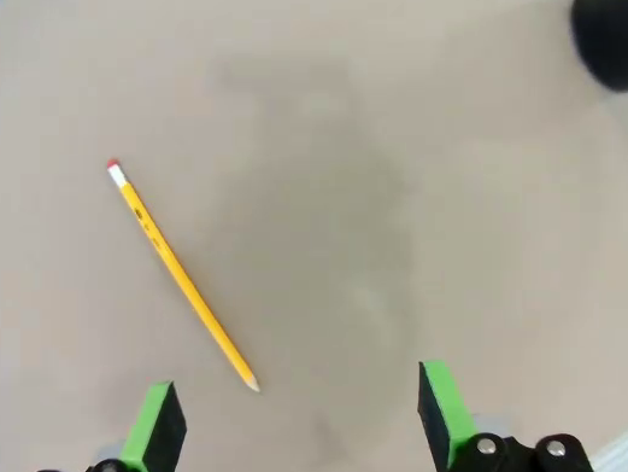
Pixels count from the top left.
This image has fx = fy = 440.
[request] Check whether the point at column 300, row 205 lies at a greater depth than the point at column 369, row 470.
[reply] Nope.
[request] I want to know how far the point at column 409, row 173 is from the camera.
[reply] Close to 266 millimetres.
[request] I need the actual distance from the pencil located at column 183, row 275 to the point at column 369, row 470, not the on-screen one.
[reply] It's about 211 millimetres.
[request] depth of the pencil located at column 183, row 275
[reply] Its depth is about 269 millimetres.
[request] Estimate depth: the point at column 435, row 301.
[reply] The camera is 284 millimetres from the point at column 435, row 301.
